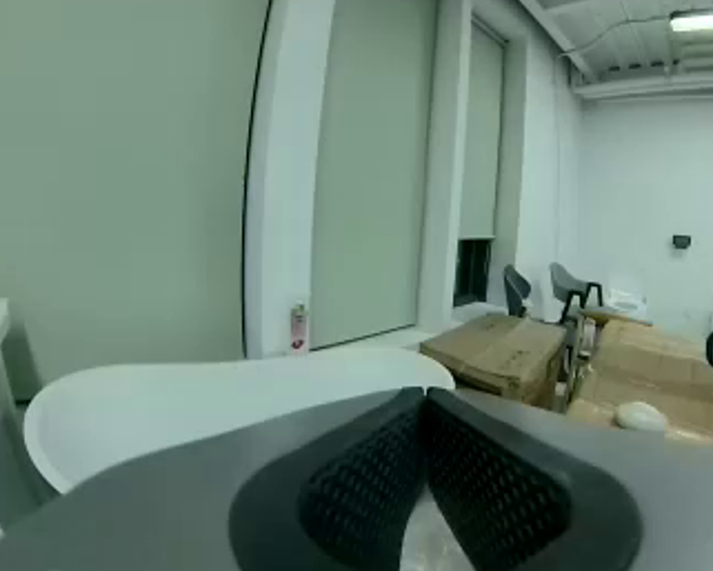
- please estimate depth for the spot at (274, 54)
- 45.4in
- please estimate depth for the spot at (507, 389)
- 48.5in
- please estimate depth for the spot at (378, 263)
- 74.3in
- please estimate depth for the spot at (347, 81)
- 58.8in
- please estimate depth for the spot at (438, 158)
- 73.4in
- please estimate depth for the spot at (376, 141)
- 66.3in
